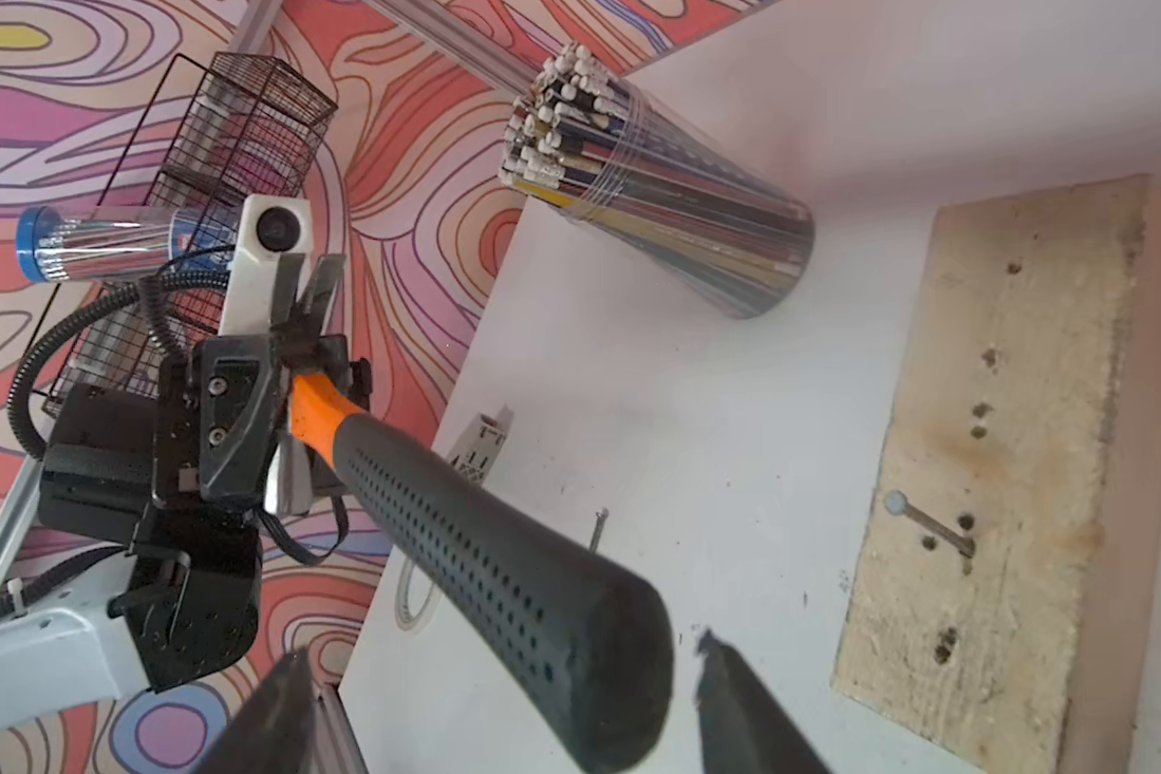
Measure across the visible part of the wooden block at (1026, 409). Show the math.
Physical span: about 20.0 cm
Edge pixels: (974, 763), (1059, 189)
Apparent span = sqrt((1059 - 974)^2 + (763 - 189)^2) = 580 px
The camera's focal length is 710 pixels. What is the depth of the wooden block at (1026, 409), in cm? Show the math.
Distance from the camera = focal length * physical span / apparent span = 710 * 20.0 / 580 = 24.5 cm
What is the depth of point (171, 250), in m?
0.643
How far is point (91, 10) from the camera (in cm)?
70.5
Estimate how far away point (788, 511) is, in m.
0.379
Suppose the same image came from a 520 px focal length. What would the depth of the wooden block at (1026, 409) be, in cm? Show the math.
Distance from the camera = focal length * physical span / apparent span = 520 * 20.0 / 580 = 17.9 cm
